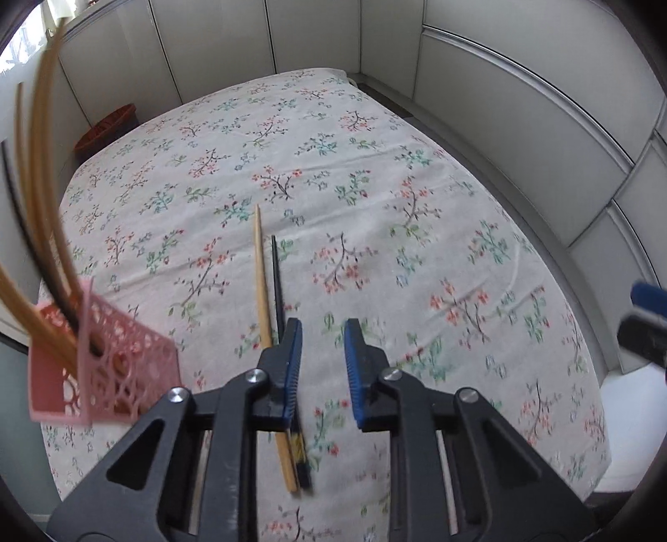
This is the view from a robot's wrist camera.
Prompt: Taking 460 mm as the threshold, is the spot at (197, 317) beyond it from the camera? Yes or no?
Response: No.

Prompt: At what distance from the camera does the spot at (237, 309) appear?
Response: 185 mm.

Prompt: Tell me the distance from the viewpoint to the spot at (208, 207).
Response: 240 mm.

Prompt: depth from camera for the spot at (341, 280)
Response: 191 mm.

